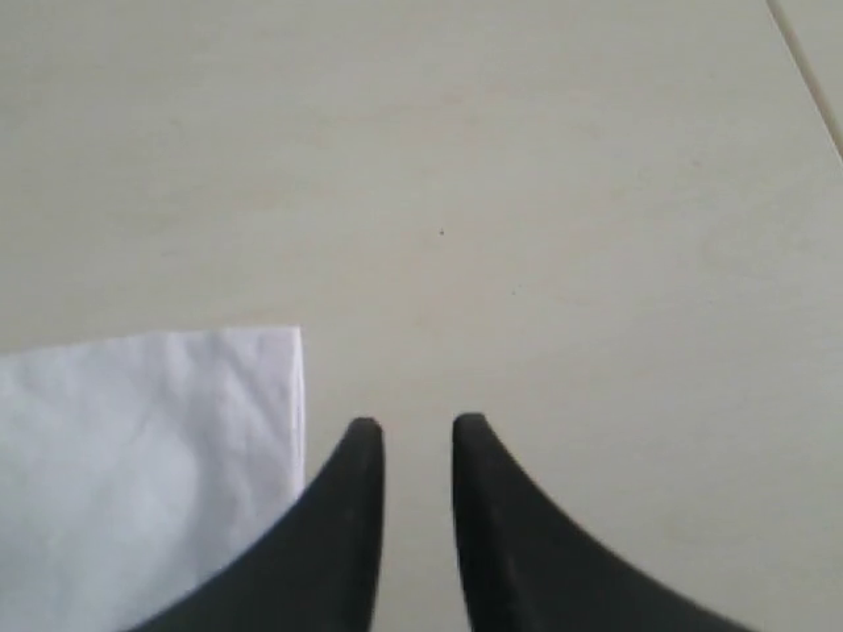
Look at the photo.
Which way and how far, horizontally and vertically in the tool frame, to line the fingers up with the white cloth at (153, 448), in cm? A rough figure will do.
left by 7 cm, then down by 2 cm
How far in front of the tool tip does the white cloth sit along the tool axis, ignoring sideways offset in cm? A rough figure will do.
around 4 cm
